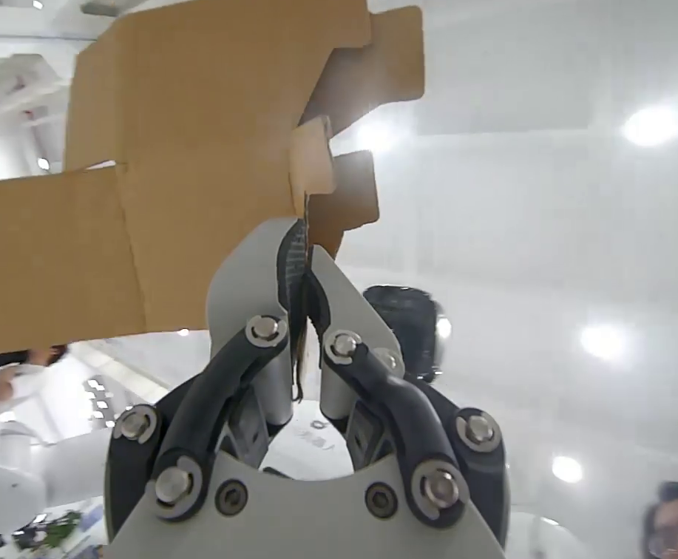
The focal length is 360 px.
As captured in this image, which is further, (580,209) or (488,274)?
(488,274)

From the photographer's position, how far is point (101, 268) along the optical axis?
0.477 ft

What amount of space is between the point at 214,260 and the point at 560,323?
430.4cm

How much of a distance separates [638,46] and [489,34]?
3.782 feet

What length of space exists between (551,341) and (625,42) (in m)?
2.75

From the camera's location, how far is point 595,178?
122.59 inches

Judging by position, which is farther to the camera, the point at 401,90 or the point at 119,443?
the point at 401,90

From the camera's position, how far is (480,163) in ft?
11.82

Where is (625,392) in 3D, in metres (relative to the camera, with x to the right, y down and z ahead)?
(2.785, 1.093, 3.627)

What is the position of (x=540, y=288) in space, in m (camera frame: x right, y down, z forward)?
(2.037, 0.088, 3.751)

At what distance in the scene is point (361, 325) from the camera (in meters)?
0.10

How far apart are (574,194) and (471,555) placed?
3.91m

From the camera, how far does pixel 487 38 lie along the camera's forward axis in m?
3.14

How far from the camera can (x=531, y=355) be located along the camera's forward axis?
4013 millimetres

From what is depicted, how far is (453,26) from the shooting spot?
324.2cm

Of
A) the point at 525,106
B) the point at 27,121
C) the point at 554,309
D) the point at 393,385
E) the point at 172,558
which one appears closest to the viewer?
the point at 172,558

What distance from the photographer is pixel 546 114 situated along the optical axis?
123.74 inches

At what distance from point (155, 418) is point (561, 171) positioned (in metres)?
3.91

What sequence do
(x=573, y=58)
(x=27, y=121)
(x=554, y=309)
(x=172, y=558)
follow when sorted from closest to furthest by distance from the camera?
(x=172, y=558)
(x=573, y=58)
(x=554, y=309)
(x=27, y=121)

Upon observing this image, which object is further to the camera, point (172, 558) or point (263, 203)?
point (263, 203)

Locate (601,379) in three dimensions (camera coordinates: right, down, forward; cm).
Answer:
(261.0, 99.3, 372.9)

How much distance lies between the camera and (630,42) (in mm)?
2564

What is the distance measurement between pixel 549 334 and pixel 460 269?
108.3cm
